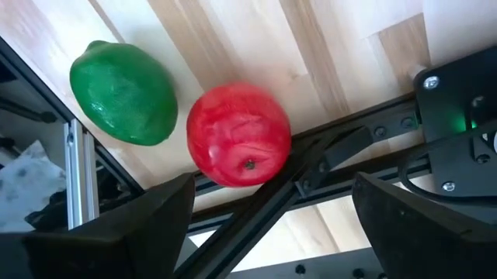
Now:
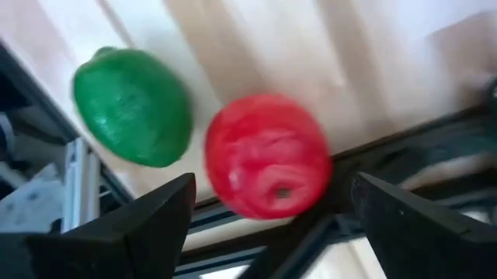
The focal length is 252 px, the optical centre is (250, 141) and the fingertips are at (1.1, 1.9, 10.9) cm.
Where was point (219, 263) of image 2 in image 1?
[202, 227]
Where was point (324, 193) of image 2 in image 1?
[285, 164]
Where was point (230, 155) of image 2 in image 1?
[208, 136]
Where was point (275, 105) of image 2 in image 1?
[245, 94]
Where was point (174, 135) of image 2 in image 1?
[161, 118]
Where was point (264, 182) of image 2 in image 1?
[236, 157]
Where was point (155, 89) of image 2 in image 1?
[144, 80]
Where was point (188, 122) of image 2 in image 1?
[173, 107]
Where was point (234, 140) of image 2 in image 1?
[211, 123]
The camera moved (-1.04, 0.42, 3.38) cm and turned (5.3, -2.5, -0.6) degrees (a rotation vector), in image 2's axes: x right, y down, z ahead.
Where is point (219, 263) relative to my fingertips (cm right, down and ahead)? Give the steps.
Same point in image 1: (202, 227)
Lens distortion: small
Corrected for the turn = (202, 227) rotated by (-5.3, 2.5, 0.6) degrees = (211, 253)
Shift in y = 253 - 263 = -10 px
Pixels from centre = 253 - 141 = 112 px
Depth = (focal length · move down - pixels from centre · move ahead) / shift = (252 · 0.42 - 112 · 3.38) / (-10) = (105.84 - 378.56) / (-10) = -272.72 / (-10) = 27.3 cm
Right of the camera ≈ -3.4 cm
Down from the camera ≈ 13.4 cm
Offset = (right, down, depth) - fingertips = (-3.4, 13.4, 27.3) - (1.1, 1.9, 10.9) = (-4.5, 11.5, 16.4) cm
Would the fingertips close on that exact spot? no
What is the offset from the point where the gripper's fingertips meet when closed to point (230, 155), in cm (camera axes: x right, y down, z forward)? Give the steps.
Same point in image 1: (208, 136)
Lens distortion: small
Corrected for the turn = (208, 136) rotated by (-5.3, 2.5, 0.6) degrees = (219, 159)
Shift in x = 219 - 230 = -11 px
Pixels from centre = 219 - 250 = -31 px
Depth = (focal length · move right - pixels from centre · move ahead) / shift = (252 · (-1.04) - (-31) · 3.38) / (-11) = (-262.08 - (-104.78)) / (-11) = -157.3 / (-11) = 14.3 cm
Right of the camera = (x - centre x) · depth / focal length = (230 - 250) · 14.3 / 252 = -1.1 cm
Down from the camera = (y - centre y) · depth / focal length = (155 - 141) · 14.3 / 252 = 0.8 cm
Offset = (right, down, depth) - fingertips = (-1.1, 0.8, 14.3) - (1.1, 1.9, 10.9) = (-2.2, -1.1, 3.4) cm
Would the fingertips close on that exact spot? no
